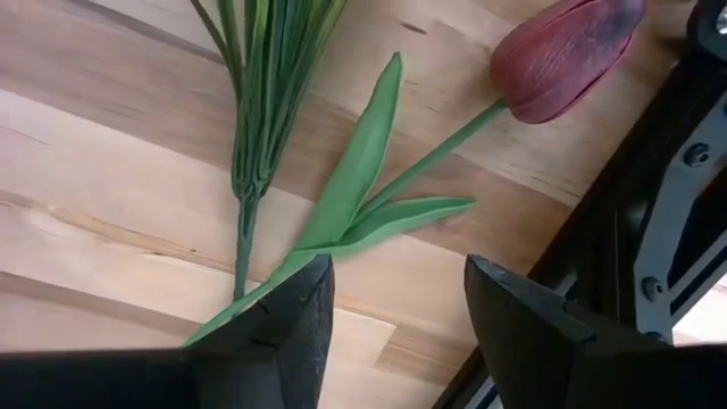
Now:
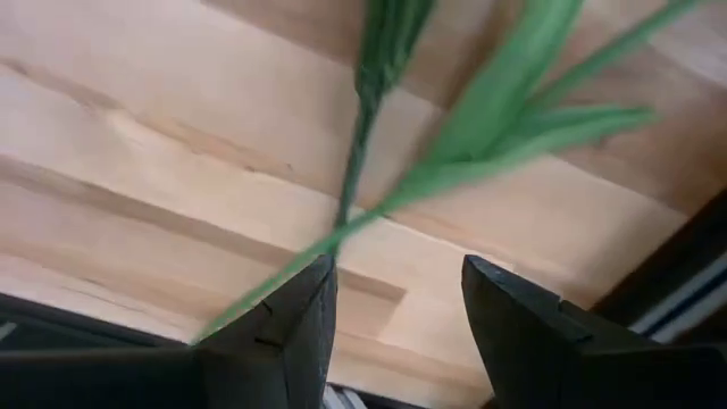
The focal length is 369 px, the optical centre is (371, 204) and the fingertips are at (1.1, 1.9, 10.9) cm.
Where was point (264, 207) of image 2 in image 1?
[170, 285]
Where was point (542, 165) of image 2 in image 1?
[399, 242]
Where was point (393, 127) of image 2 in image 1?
[274, 217]
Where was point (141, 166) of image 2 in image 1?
[56, 254]
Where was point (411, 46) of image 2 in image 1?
[274, 163]
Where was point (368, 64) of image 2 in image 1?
[241, 178]
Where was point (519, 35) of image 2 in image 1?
[351, 157]
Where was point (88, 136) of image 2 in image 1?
[7, 231]
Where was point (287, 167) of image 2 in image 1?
[190, 251]
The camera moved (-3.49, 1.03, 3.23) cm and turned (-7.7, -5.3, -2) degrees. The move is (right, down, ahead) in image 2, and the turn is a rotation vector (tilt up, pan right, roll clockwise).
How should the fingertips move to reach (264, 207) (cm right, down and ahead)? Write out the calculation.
In image 1: (170, 285)
Lens distortion: small
With the camera's turn undone = (170, 285) rotated by (7.7, 5.3, 2) degrees = (214, 226)
Shift in x = 214 - 264 = -50 px
Pixels from centre = 214 - 371 = -157 px
Depth = (focal length * move right - pixels from centre * move ahead) / shift = (369 * (-3.49) - (-157) * 3.23) / (-50) = (-1287.81 - (-507.11)) / (-50) = -780.7 / (-50) = 15.6 cm
Right of the camera = (x - centre x) * depth / focal length = (264 - 371) * 15.6 / 369 = -4.5 cm
Down from the camera = (y - centre y) * depth / focal length = (207 - 204) * 15.6 / 369 = 0.1 cm
Offset = (right, down, depth) - fingertips = (-4.5, 0.1, 15.6) - (1.1, 1.9, 10.9) = (-5.6, -1.8, 4.7) cm
Between the fingers? no
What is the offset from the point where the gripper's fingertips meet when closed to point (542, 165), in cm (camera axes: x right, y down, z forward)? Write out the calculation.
In image 1: (399, 242)
Lens distortion: small
With the camera's turn undone = (399, 242) rotated by (7.7, 5.3, 2) degrees = (433, 194)
Shift in x = 433 - 542 = -109 px
Pixels from centre = 433 - 371 = 62 px
Depth = (focal length * move right - pixels from centre * move ahead) / shift = (369 * (-3.49) - 62 * 3.23) / (-109) = (-1287.81 - 200.26) / (-109) = -1488.07 / (-109) = 13.7 cm
Right of the camera = (x - centre x) * depth / focal length = (542 - 371) * 13.7 / 369 = 6.3 cm
Down from the camera = (y - centre y) * depth / focal length = (165 - 204) * 13.7 / 369 = -1.4 cm
Offset = (right, down, depth) - fingertips = (6.3, -1.4, 13.7) - (1.1, 1.9, 10.9) = (5.2, -3.3, 2.8) cm
Between the fingers? no
